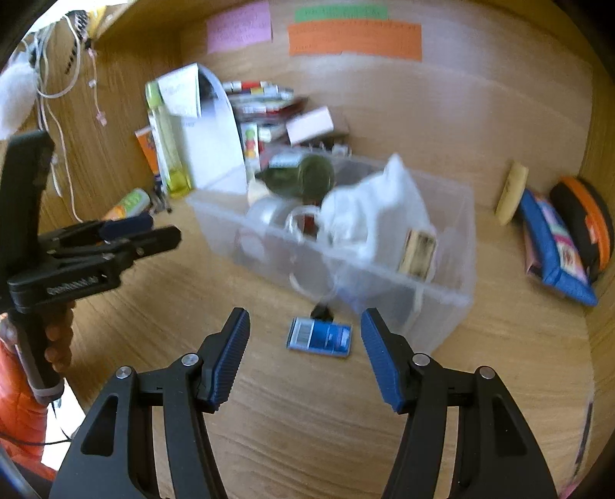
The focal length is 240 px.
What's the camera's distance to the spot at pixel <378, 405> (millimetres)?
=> 139 millimetres
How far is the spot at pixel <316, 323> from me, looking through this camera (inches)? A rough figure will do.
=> 7 inches
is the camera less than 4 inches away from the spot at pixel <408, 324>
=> no
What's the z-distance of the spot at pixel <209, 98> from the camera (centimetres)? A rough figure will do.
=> 26 centimetres
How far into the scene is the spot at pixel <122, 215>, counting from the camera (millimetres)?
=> 314 millimetres
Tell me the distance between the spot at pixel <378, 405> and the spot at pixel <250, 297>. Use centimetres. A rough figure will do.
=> 15 centimetres
